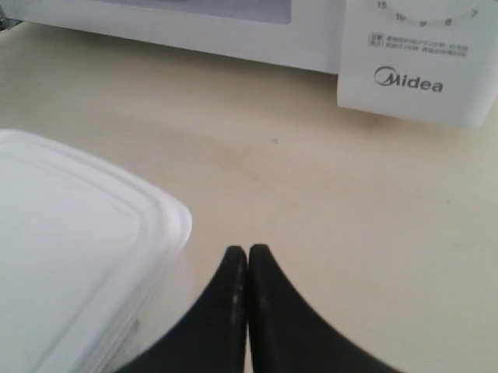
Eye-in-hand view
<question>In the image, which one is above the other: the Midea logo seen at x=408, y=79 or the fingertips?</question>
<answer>The Midea logo seen at x=408, y=79.</answer>
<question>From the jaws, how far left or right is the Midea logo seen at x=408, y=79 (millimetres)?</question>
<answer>89 mm to the right.</answer>
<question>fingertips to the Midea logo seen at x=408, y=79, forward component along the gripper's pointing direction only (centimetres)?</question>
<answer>11.1 cm.</answer>
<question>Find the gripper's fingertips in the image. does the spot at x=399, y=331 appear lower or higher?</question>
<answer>Lower.</answer>
